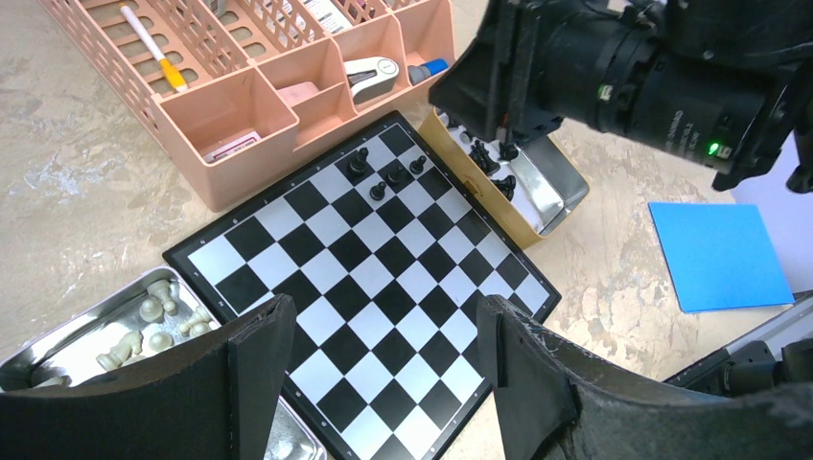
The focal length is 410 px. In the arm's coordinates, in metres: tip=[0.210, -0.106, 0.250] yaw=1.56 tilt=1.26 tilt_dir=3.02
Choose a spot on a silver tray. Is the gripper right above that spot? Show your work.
Silver tray: pixel (60, 355)
Spot straight below the gripper: (307, 365)
Offset right in the picture: about -0.173 m
Offset up in the picture: about -0.001 m
Picture right, in the arm's axes = (cos(yaw), sin(yaw)) = (cos(1.56), sin(1.56)) = (0.011, 1.000)
Picture up, in the arm's axes = (-sin(yaw), cos(yaw)) = (-1.000, 0.011)
Move = offset right * picture right + offset up * picture up = -0.173 * (0.011, 1.000) + (-0.001) * (-1.000, 0.011) = (-0.001, -0.173) m
New position = tip + move = (0.210, -0.106) + (-0.001, -0.173) = (0.209, -0.279) m
Distance to move = sqrt((-0.001)^2 + (-0.173)^2) = 0.173 m
Lined up (within 0.02 m)? 0.173 >= 0.02, so no
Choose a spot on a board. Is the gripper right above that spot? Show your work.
Board: pixel (384, 265)
Spot straight below the gripper: (307, 365)
Offset right in the picture: about 0.063 m
Offset up in the picture: about 0.095 m
Picture right, in the arm's axes = (cos(yaw), sin(yaw)) = (cos(1.56), sin(1.56)) = (0.011, 1.000)
Picture up, in the arm's axes = (-sin(yaw), cos(yaw)) = (-1.000, 0.011)
Move = offset right * picture right + offset up * picture up = 0.063 * (0.011, 1.000) + 0.095 * (-1.000, 0.011) = (-0.094, 0.064) m
New position = tip + move = (0.210, -0.106) + (-0.094, 0.064) = (0.116, -0.042) m
Distance to move = sqrt((-0.094)^2 + 0.064^2) = 0.114 m
Lined up (within 0.02 m)? 0.114 >= 0.02, so no
